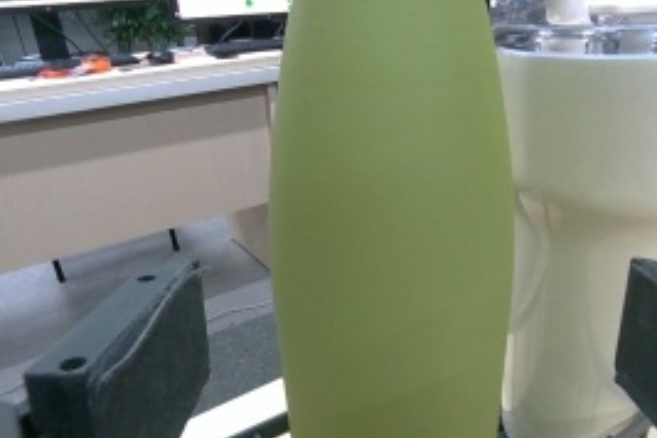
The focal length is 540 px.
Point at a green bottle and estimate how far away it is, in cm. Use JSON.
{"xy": [392, 190], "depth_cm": 11.2}
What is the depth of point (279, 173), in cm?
12.3
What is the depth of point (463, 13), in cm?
11.0
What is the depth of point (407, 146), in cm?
10.9
